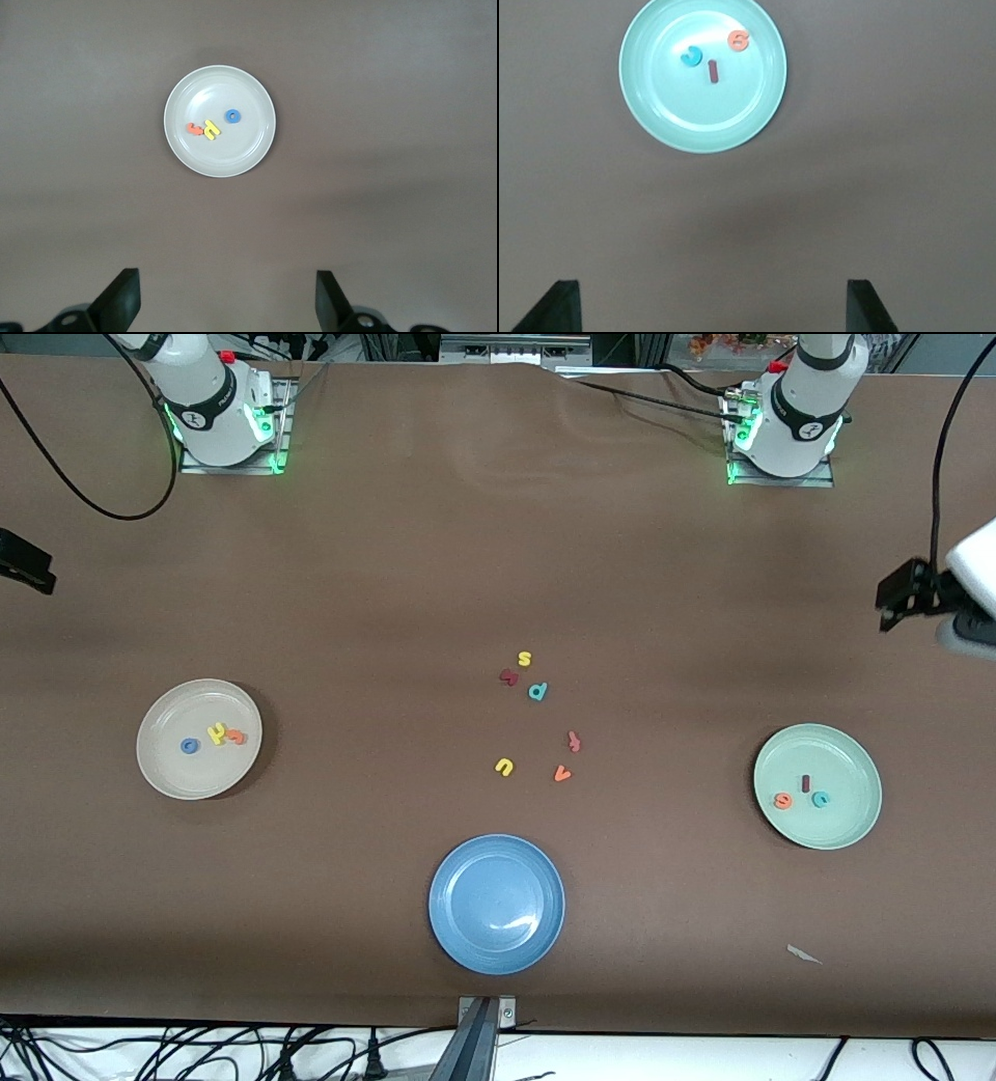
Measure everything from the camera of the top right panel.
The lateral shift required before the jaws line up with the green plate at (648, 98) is 10.5 cm to the left.
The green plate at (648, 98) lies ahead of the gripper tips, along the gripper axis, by 38.8 cm.
